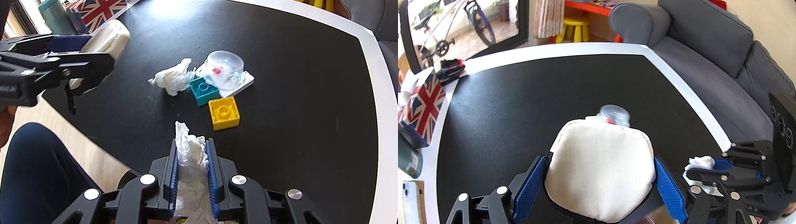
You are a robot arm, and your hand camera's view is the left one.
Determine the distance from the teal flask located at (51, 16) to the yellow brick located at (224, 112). 46.8 cm.
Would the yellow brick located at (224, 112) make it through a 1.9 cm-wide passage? No.
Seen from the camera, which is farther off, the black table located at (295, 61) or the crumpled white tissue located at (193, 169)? The black table.
